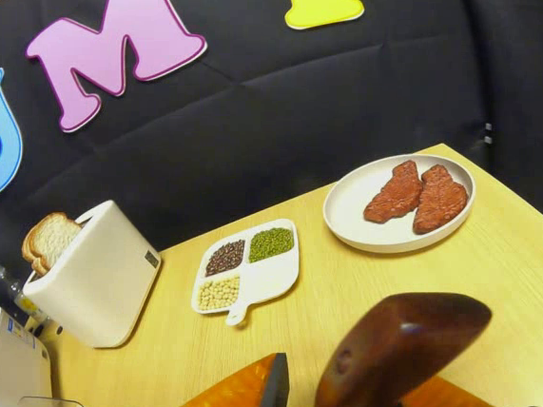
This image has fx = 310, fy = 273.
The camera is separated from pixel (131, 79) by 20 inches.
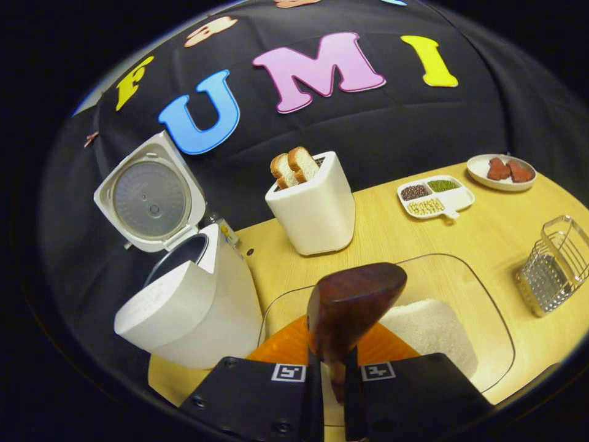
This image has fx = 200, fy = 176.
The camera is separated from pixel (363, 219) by 17 inches.
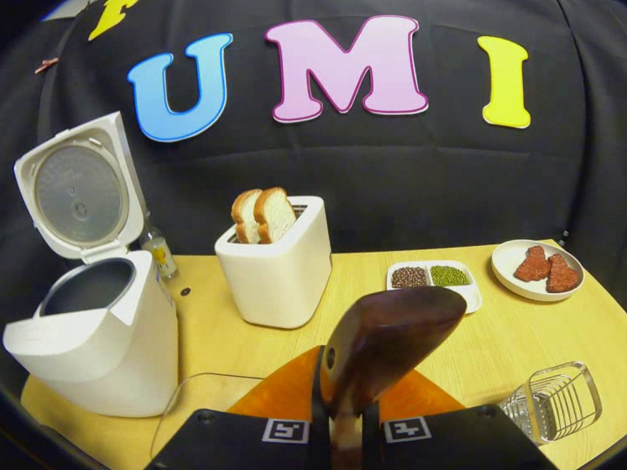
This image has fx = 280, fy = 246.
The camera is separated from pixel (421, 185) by 24 inches.
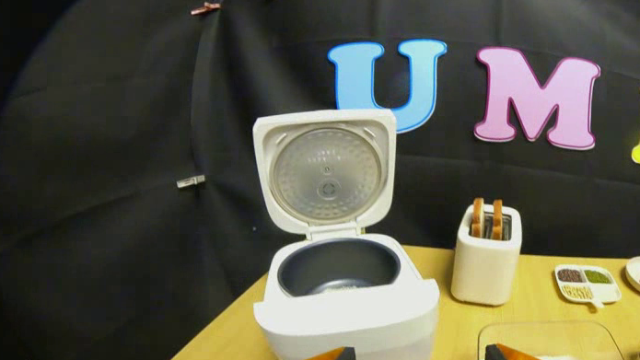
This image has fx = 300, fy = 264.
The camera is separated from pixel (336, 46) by 31 inches.
